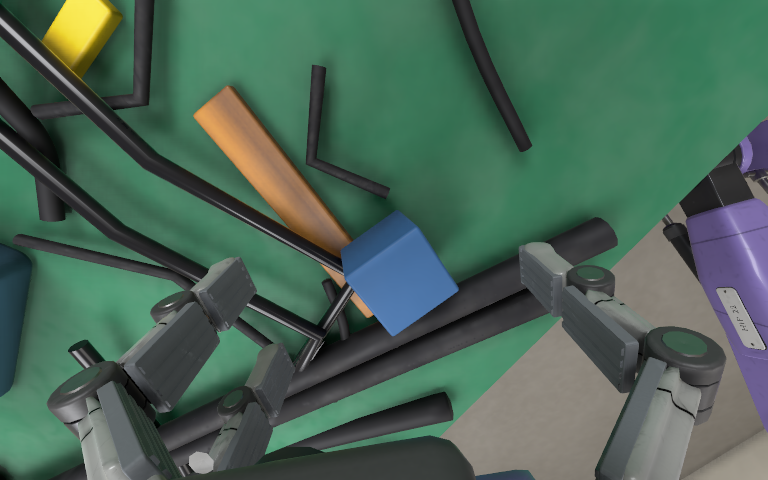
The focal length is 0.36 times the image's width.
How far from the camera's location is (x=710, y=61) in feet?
0.579

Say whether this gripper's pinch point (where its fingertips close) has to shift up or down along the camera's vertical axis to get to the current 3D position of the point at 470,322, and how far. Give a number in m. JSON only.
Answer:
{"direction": "down", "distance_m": 0.037}

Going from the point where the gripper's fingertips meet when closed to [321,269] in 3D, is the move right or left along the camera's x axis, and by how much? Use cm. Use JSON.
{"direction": "left", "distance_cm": 5.1}

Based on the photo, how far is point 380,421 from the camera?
283mm

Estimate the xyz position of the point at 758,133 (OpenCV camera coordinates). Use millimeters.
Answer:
(677, -193, 543)

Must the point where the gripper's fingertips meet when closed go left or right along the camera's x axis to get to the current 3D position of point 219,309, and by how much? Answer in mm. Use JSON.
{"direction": "left", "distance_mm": 69}

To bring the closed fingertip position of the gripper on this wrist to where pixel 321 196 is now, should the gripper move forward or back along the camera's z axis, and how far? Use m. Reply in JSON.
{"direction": "forward", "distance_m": 0.053}

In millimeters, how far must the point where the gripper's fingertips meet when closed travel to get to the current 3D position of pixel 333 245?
74

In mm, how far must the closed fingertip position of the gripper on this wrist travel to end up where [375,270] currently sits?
18

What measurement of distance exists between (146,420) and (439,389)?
0.251m

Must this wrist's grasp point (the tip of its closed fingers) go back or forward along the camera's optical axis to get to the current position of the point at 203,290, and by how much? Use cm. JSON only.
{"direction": "back", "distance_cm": 3.6}

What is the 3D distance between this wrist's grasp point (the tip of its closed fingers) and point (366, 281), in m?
0.020

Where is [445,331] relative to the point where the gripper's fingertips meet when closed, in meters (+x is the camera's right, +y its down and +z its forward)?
(0.044, 0.045, 0.081)

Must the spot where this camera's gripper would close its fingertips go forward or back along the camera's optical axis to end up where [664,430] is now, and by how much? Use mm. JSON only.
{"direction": "back", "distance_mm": 87}

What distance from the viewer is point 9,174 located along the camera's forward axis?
19.6cm

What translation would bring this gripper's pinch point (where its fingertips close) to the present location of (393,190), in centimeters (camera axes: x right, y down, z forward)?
(0.3, -6.0, 5.2)

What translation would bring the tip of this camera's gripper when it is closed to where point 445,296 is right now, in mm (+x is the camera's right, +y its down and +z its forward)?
(33, 8, 26)

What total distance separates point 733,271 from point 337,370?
583 millimetres

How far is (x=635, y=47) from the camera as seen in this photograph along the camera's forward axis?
173mm

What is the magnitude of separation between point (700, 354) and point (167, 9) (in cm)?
26.3
